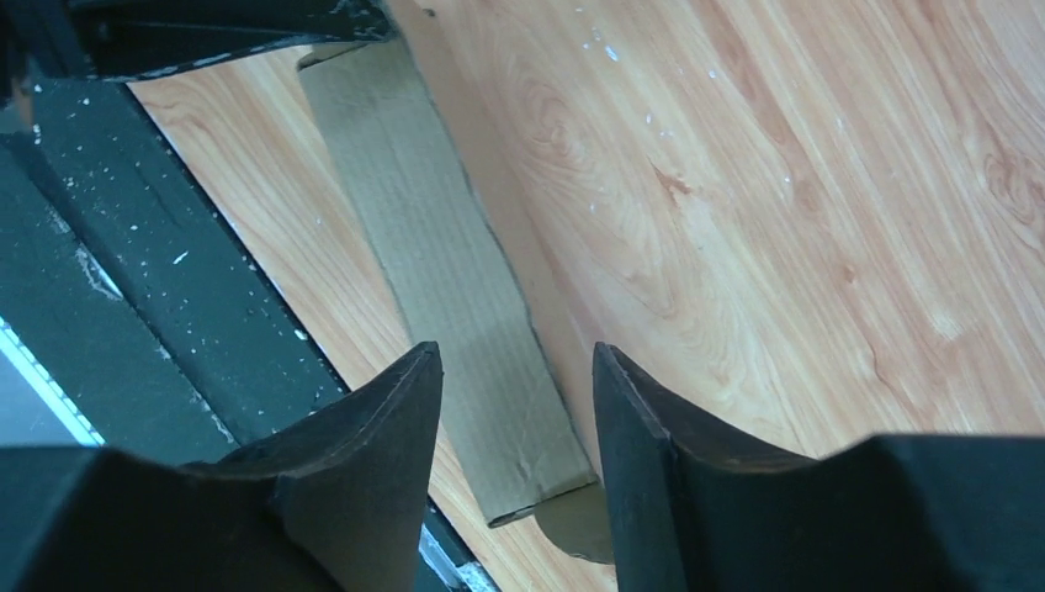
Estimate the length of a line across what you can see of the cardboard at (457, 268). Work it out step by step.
Physical size ~ 4.0 cm
Opposite edges: (396, 295), (500, 251)
Apparent size = sqrt((500 - 396)**2 + (295 - 251)**2) = 113 px
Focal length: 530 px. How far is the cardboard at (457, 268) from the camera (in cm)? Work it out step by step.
Distance = focal length * physical size / apparent size = 530 * 4.0 / 113 = 18.8 cm
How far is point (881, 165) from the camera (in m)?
0.28
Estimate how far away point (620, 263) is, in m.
0.28
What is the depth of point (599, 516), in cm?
18.2
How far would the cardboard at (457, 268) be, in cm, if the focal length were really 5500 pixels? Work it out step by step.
Distance = focal length * physical size / apparent size = 5500 * 4.0 / 113 = 194.7 cm
